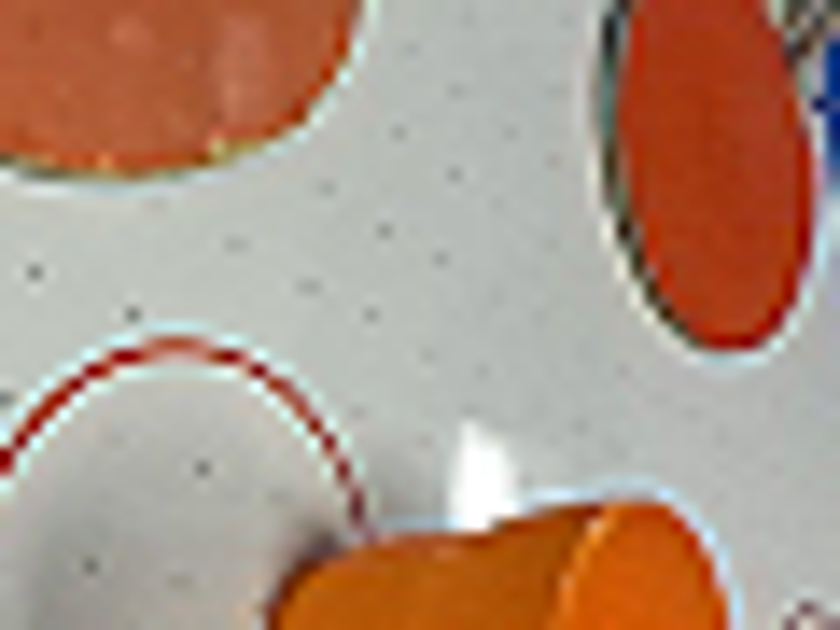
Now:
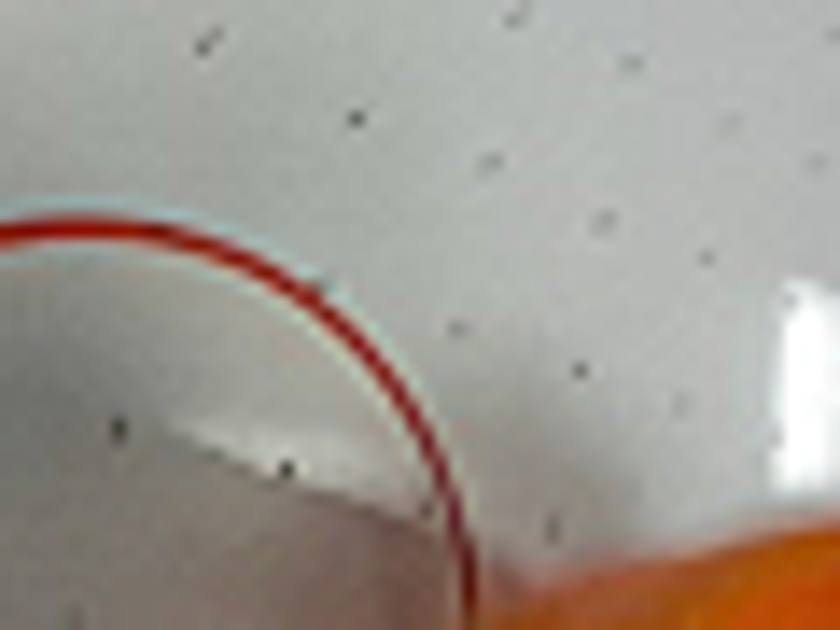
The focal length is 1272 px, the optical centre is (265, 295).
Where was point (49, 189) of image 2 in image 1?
[167, 327]
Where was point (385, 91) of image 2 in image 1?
[321, 274]
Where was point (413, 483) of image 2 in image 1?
[334, 506]
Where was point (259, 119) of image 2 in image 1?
[262, 288]
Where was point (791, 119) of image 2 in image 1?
[525, 291]
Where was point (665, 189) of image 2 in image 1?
[462, 333]
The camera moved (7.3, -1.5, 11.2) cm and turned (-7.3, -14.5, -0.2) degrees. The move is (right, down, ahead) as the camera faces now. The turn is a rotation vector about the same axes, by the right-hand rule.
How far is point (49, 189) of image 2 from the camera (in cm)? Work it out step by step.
Match in image 1: (167, 327)
Lens distortion: small
With the camera's turn undone = (167, 327) rotated by (7.3, 14.5, 0.2) degrees = (492, 163)
Disparity in x = 492 − 49 = 443 px
Pixels from centre = 492 − 265 = 227 px
Depth = (focal length × move right − pixels from centre × move ahead) ÷ disparity = (1272 × 7.3 − 227 × 11.2) ÷ 443 = (9285.6 − 2542.4) ÷ 443 = 6743.2 ÷ 443 = 15.2 cm
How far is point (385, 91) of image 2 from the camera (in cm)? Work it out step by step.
Match in image 1: (321, 274)
Lens distortion: small
With the camera's turn undone = (321, 274) rotated by (7.3, 14.5, 0.2) degrees = (658, 106)
Disparity in x = 658 − 385 = 273 px
Pixels from centre = 658 − 265 = 393 px
Depth = (focal length × move right − pixels from centre × move ahead) ÷ disparity = (1272 × 7.3 − 393 × 11.2) ÷ 273 = (9285.6 − 4401.6) ÷ 273 = 4884 ÷ 273 = 17.9 cm
